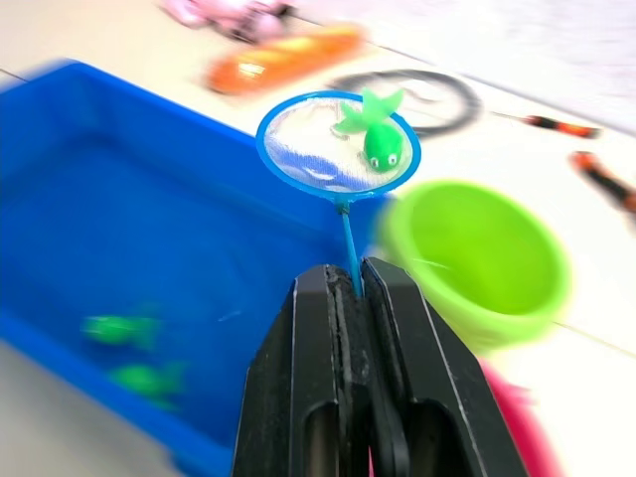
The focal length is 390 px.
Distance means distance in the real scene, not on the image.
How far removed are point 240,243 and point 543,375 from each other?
231mm

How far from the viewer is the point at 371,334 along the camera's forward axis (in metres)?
0.070

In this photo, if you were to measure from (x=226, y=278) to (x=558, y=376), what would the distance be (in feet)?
0.788

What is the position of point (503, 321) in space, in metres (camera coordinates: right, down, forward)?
(0.095, 0.043, 0.198)

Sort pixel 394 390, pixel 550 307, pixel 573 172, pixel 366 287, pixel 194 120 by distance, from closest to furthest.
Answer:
pixel 394 390, pixel 366 287, pixel 550 307, pixel 194 120, pixel 573 172

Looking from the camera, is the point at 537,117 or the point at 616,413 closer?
the point at 616,413

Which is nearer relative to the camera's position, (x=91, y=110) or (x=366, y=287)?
(x=366, y=287)

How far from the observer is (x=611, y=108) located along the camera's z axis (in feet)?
1.788

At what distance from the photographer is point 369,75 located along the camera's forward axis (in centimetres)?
55.4

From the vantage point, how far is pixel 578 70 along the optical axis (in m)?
0.532

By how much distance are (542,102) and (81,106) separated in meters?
0.595

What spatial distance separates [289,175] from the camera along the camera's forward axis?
0.571 ft

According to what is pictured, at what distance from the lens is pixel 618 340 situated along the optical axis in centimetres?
29.6

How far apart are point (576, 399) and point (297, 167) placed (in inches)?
9.75

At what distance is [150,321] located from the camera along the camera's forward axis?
9.38 inches

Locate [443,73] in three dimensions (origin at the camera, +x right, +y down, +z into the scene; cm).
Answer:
(19.4, -25.1, 59.3)

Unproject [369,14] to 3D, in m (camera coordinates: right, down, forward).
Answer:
(0.083, -0.353, 0.613)

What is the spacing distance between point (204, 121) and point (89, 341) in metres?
0.169

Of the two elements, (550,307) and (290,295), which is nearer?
(290,295)

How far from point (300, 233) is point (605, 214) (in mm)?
342

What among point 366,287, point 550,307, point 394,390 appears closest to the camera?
point 394,390

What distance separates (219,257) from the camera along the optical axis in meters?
0.281

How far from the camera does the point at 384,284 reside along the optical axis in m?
0.074
